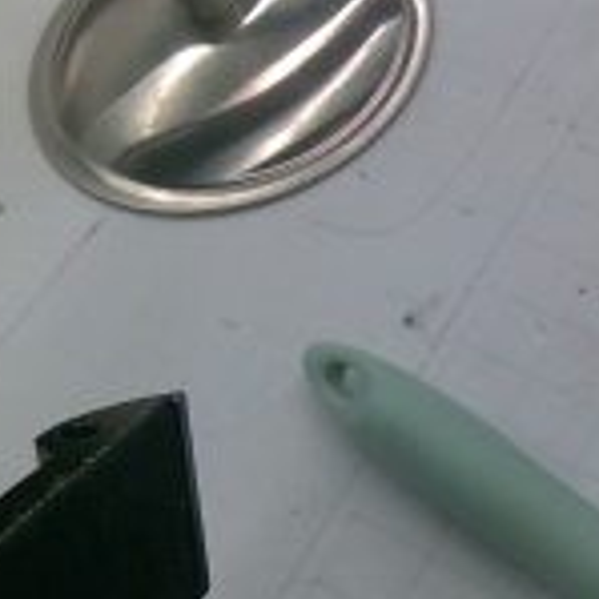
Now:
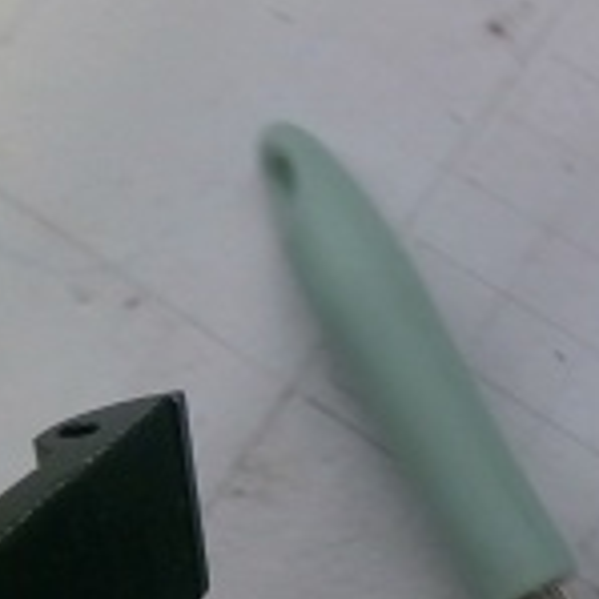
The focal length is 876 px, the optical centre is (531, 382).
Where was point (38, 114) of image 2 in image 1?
[15, 422]
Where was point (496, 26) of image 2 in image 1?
[410, 318]
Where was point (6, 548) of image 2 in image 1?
on the gripper
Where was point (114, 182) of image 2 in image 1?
hidden
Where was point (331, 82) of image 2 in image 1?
[271, 377]
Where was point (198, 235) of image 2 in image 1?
hidden
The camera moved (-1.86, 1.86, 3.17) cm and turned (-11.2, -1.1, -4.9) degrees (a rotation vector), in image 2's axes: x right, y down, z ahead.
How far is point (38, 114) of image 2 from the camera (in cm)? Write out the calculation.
Match in image 1: (15, 422)
Lens distortion: small
Corrected for the turn = (15, 422) rotated by (11.2, 1.1, 4.9) degrees = (36, 206)
Disparity in y = 206 − 114 = 92 px
Pixels from centre = 206 − 382 = -176 px
Depth = (focal length × move down − pixels from centre × move ahead) / disparity = (876 × 1.86 − (-176) × 3.17) / 92 = (1629.36 − (-557.92)) / 92 = 2187.28 / 92 = 23.8 cm
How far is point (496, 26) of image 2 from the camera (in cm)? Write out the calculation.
Match in image 1: (410, 318)
Lens distortion: small
Corrected for the turn = (410, 318) rotated by (11.2, 1.1, 4.9) degrees = (437, 132)
Disparity in y = 132 − 26 = 106 px
Pixels from centre = 132 − 382 = -250 px
Depth = (focal length × move down − pixels from centre × move ahead) / disparity = (876 × 1.86 − (-250) × 3.17) / 106 = (1629.36 − (-792.5)) / 106 = 2421.86 / 106 = 22.8 cm
